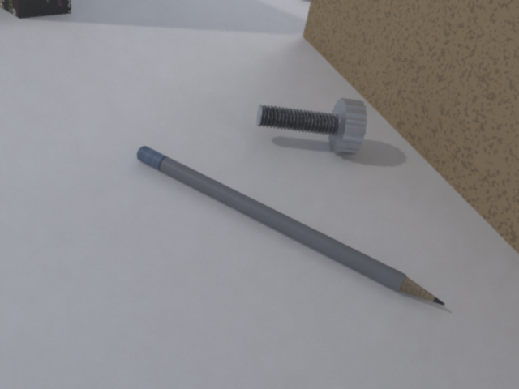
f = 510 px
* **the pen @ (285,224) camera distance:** 0.206 m.
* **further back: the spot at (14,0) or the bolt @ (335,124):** The spot at (14,0).
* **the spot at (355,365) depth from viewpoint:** 0.162 m.
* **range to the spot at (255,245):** 0.202 m.
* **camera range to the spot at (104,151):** 0.238 m.
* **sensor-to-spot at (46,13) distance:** 0.368 m.
